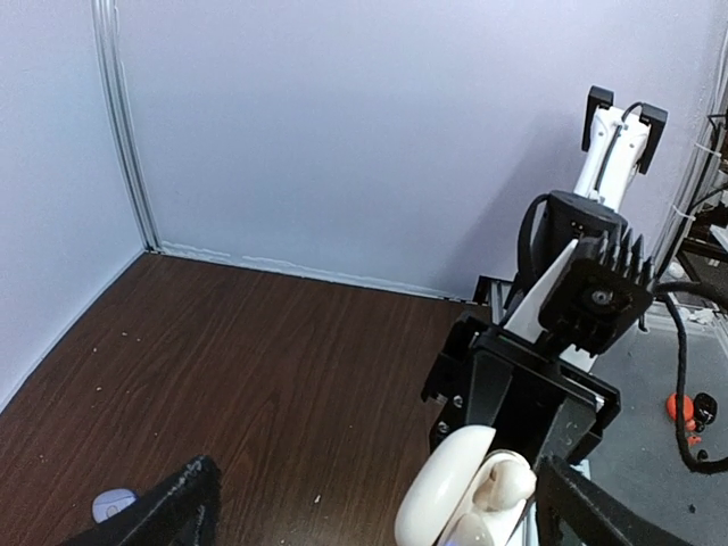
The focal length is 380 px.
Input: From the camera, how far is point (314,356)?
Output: 20.8 inches
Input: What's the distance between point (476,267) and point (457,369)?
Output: 19.0 inches
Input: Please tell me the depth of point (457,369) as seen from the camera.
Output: 7.9 inches
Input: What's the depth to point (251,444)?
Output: 16.3 inches
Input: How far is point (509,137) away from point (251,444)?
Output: 21.2 inches
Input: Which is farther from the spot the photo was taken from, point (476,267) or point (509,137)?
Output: point (476,267)
